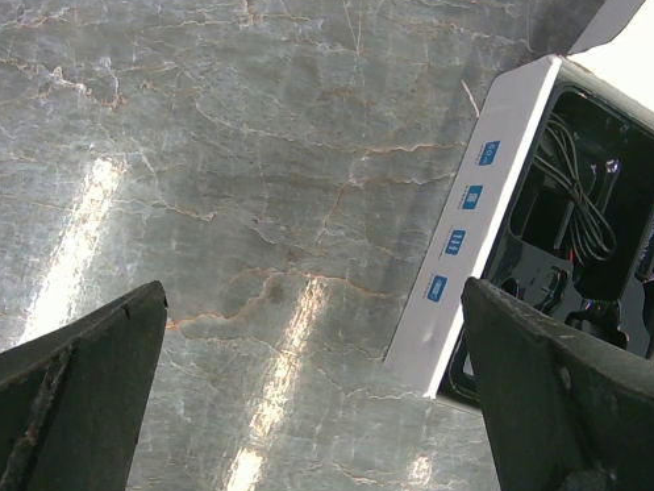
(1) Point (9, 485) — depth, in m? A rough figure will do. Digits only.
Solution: 0.07
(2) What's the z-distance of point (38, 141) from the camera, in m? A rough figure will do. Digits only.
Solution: 0.27
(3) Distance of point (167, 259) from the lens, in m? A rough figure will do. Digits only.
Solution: 0.29
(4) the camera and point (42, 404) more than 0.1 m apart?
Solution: nope
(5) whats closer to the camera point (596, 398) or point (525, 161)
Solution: point (596, 398)
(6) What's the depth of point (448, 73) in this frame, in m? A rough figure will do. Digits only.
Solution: 0.33
